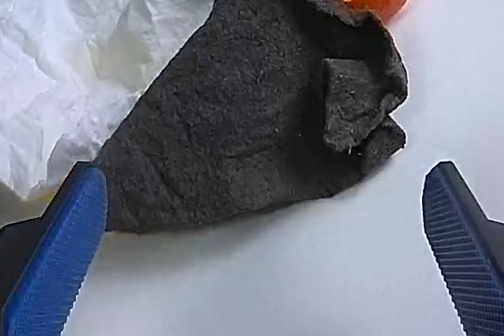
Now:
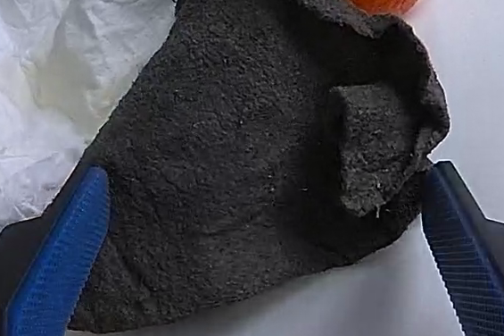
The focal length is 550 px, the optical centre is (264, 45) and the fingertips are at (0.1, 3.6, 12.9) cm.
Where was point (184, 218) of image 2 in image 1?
[211, 144]
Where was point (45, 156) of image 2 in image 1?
[109, 104]
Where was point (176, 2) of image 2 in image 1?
out of view
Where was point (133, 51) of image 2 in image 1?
[180, 35]
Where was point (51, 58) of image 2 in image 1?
[113, 39]
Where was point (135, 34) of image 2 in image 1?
[181, 23]
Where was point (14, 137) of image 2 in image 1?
[80, 97]
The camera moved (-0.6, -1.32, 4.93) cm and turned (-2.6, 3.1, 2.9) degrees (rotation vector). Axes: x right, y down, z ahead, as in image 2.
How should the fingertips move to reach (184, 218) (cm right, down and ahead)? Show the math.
Same point in image 1: (211, 144)
Lens distortion: small
With the camera's turn undone = (211, 144) rotated by (2.6, -3.1, -2.9) degrees = (186, 122)
Parallax in y = 122 − 218 = -96 px
Pixels from centre = 122 − 45 = 77 px
Depth = (focal length × move down − pixels from centre × move ahead) ÷ parallax = (550 × (-1.32) − 77 × 4.93) ÷ (-96) = (-726 − 379.61) ÷ (-96) = -1105.61 ÷ (-96) = 11.5 cm
Right of the camera ≈ -1.8 cm
Down from the camera ≈ 3.8 cm
Offset = (right, down, depth) − fingertips = (-1.8, 3.8, 11.5) − (0.1, 3.6, 12.9) = (-1.9, 0.2, -1.4) cm
If I closed now, would that point be between the fingertips? yes
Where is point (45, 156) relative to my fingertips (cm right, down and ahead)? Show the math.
Same point in image 1: (109, 104)
Lens distortion: too large to triangulate
Depth by eye ≈ 14.8 cm
Right of the camera ≈ -6.3 cm
Down from the camera ≈ 3.2 cm
Offset = (right, down, depth) − fingertips = (-6.3, 3.2, 14.8) − (0.1, 3.6, 12.9) = (-6.4, -0.4, 1.9) cm
If I closed now, would that point be between the fingertips? no
